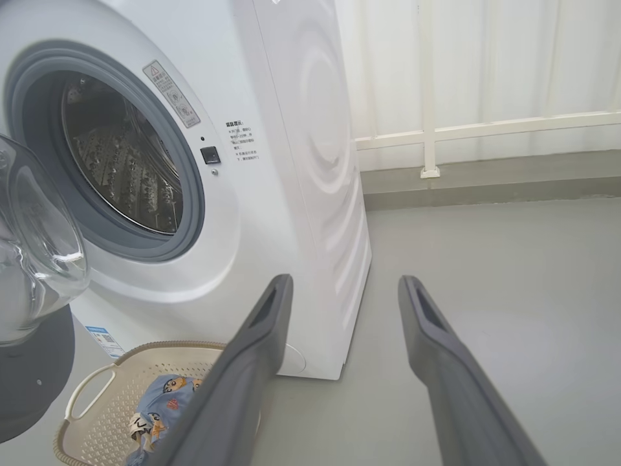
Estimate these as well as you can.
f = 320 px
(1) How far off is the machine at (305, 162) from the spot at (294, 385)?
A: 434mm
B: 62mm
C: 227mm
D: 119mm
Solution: A
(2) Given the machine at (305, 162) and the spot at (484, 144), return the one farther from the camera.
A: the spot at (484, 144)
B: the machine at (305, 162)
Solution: A
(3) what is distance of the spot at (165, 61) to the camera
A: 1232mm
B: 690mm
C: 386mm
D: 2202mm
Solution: C
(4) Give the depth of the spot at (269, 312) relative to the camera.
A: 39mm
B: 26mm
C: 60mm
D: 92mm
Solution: D
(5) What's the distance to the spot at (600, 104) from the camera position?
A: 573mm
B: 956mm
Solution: B
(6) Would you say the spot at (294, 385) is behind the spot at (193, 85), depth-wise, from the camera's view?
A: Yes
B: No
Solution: A
